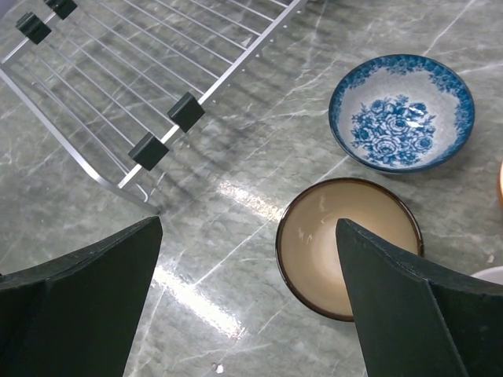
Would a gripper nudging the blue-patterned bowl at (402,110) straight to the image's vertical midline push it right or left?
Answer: left
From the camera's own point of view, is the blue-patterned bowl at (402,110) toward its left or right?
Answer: right
